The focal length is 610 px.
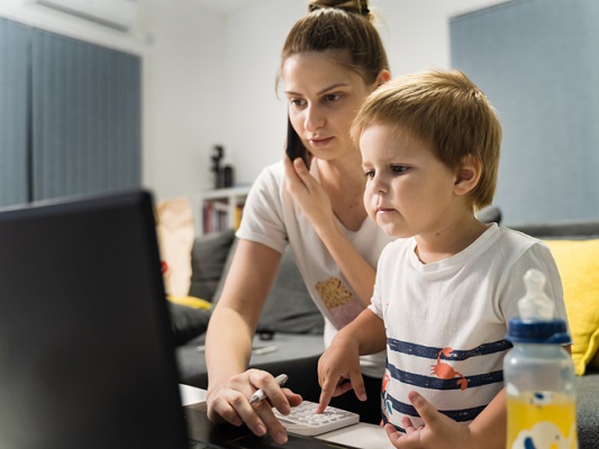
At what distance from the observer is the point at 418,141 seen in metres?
0.82

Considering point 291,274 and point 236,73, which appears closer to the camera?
point 291,274

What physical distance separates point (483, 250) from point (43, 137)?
330cm

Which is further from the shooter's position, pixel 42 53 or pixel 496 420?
pixel 42 53

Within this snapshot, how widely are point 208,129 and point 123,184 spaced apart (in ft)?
2.66

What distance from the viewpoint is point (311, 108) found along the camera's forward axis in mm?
1152

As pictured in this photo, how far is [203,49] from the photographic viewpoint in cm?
444

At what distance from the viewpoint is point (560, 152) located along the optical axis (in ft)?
8.64

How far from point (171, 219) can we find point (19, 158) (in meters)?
0.93

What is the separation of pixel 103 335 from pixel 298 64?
33.7 inches

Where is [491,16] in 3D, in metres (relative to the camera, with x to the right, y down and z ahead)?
(0.90, -0.98, 2.85)

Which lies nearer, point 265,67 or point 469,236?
point 469,236

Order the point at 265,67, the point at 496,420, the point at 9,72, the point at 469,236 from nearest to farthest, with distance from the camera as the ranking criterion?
1. the point at 496,420
2. the point at 469,236
3. the point at 9,72
4. the point at 265,67

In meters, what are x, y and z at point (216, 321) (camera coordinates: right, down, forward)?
(-0.15, 0.18, 1.13)

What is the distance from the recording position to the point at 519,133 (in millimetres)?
2752

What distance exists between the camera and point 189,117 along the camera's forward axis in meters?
4.35

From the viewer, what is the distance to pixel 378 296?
960 mm

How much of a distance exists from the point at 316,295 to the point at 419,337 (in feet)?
1.58

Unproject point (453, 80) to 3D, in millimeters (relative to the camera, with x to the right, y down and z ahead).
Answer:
(219, -206, 865)

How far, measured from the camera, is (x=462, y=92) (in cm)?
84

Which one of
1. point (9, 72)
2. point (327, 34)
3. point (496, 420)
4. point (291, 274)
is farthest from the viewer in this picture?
point (9, 72)

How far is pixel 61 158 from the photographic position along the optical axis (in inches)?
143

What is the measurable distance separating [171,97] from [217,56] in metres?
0.52
